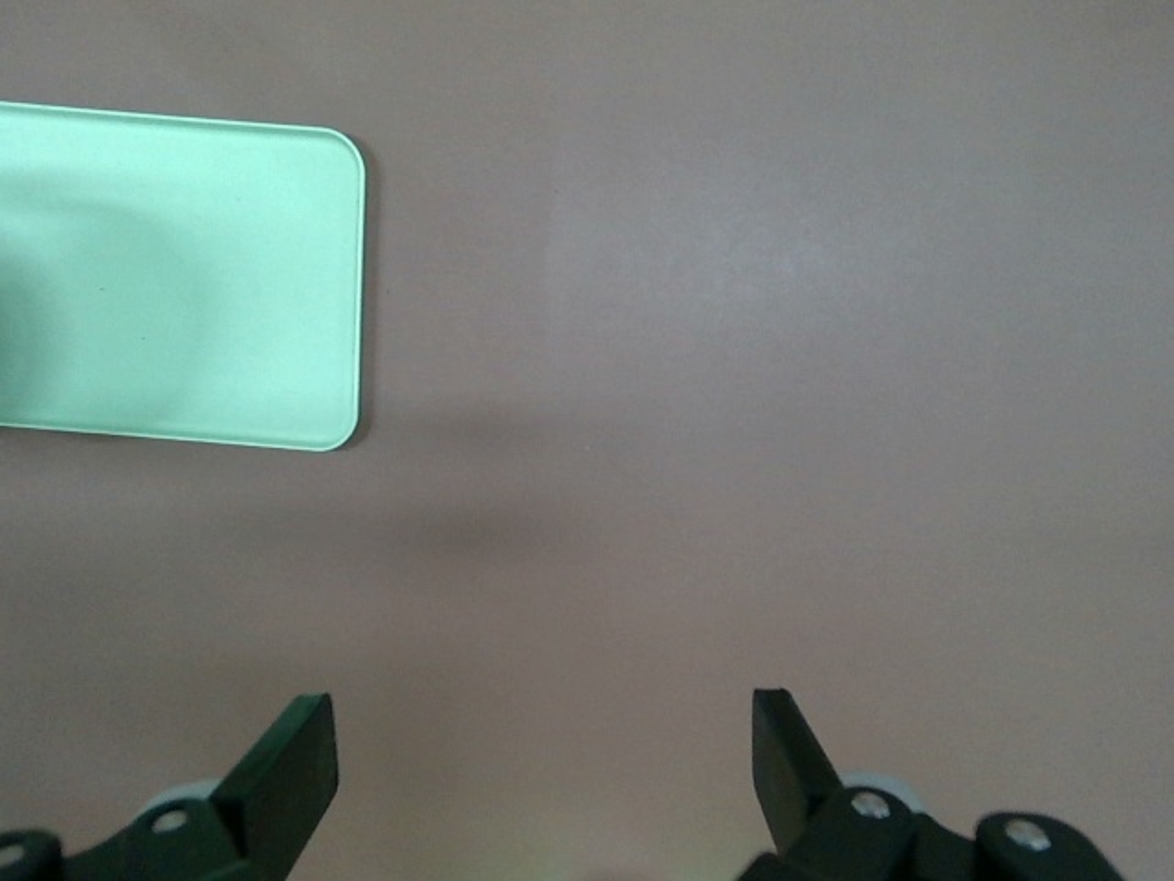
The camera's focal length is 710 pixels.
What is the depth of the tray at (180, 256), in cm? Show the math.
Physical span ≈ 26.7 cm
Opposite edges: (164, 438), (190, 120)
Apparent span = √((190 - 164)² + (438 - 120)²) = 319 px
Distance = focal length · physical span / apparent span = 710 · 26.7 / 319 = 59.4 cm
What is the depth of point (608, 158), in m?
0.57
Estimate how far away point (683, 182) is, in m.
0.57
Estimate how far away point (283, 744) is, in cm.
12.6
